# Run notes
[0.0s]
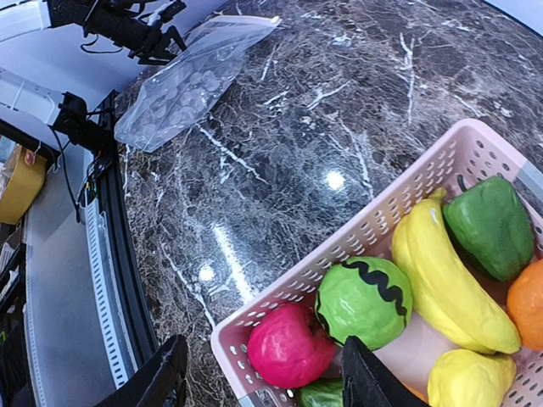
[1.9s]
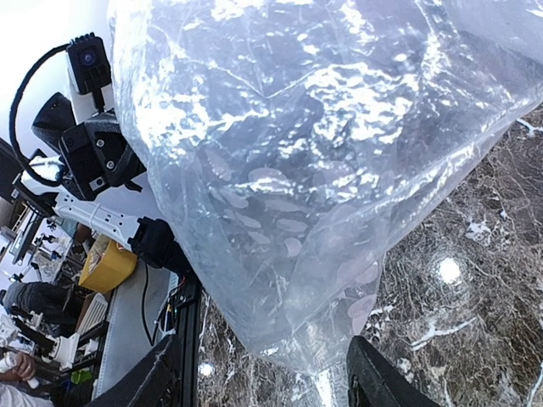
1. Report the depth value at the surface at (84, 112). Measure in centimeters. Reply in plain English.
Somewhere near 22.9 cm.
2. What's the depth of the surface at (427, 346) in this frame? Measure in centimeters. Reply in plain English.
Maybe 22.9 cm.
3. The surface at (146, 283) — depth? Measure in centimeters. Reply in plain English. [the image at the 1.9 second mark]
Close to 74.9 cm.
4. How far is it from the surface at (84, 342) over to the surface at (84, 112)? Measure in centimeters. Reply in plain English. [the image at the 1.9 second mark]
Close to 100.0 cm.
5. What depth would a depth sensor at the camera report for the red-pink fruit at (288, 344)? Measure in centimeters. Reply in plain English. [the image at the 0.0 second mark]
20.5 cm or so.
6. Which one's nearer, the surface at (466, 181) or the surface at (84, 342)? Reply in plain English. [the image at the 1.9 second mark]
The surface at (466, 181) is closer.
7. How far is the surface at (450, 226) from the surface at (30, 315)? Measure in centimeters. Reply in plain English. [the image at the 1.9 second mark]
Close to 317.6 cm.
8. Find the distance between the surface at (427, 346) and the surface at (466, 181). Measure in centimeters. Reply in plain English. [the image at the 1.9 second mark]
~19.6 cm
